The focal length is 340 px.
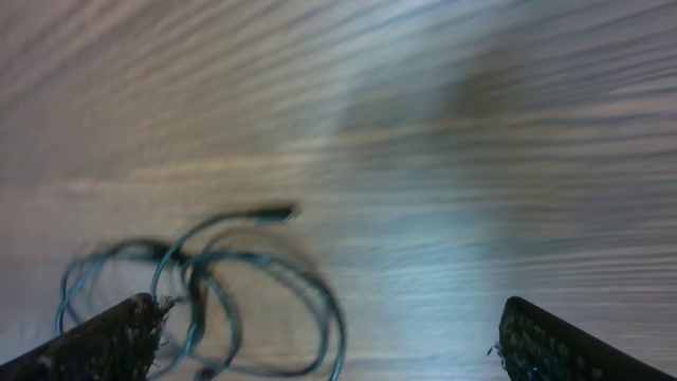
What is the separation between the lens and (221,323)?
292mm

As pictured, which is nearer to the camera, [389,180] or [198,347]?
[389,180]

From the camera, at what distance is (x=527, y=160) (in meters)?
0.172

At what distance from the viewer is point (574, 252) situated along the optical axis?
182mm

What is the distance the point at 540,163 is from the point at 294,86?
0.135m

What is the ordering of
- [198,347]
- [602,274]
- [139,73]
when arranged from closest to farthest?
[602,274]
[139,73]
[198,347]

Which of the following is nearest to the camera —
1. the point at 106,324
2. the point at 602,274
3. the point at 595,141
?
the point at 106,324

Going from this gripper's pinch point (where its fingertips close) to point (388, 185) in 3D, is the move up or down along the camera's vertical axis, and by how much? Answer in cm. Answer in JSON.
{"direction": "up", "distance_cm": 3.7}

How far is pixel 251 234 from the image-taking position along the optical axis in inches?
9.60

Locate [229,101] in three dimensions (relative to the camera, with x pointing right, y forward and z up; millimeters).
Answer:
(-65, 208, 53)

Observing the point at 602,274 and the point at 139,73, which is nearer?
the point at 602,274

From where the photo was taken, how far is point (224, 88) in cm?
20.6

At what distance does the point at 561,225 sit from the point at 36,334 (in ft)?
1.780

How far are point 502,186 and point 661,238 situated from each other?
0.078 meters

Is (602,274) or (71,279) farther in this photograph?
(71,279)

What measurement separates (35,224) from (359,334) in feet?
1.025

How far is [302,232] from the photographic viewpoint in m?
0.230

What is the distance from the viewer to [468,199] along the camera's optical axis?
18.8 cm

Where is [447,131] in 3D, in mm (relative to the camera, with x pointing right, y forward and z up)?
(58, 178, 29)

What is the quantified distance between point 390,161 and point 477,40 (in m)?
0.072

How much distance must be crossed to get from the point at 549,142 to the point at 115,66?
0.855 ft

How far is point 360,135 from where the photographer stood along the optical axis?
192 mm

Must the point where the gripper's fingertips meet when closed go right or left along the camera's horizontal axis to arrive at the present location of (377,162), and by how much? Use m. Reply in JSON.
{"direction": "right", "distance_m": 0.024}

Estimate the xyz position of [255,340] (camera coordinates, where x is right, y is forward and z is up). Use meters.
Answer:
(-0.067, 0.287, -0.127)

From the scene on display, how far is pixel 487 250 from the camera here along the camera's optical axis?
19.7 cm

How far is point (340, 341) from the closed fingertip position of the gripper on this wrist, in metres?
0.183

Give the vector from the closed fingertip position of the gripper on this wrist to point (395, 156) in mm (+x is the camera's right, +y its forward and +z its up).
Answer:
(33, 96, 53)
